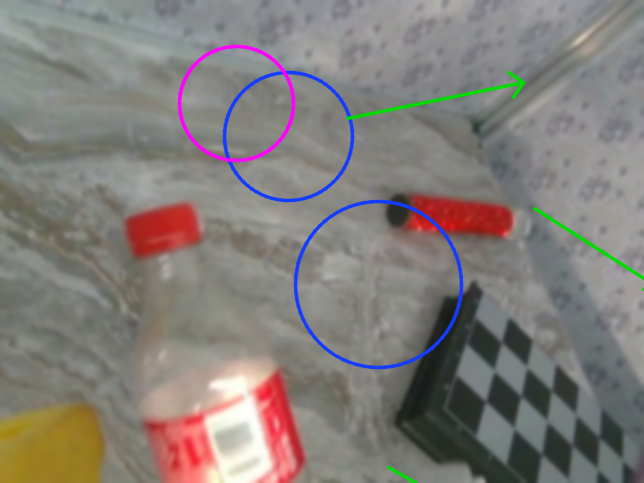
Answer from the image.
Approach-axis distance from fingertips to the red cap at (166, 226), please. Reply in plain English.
Approx. 14.2 cm.
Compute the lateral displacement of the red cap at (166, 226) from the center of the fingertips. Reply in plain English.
Estimate: 9.0 cm to the left.
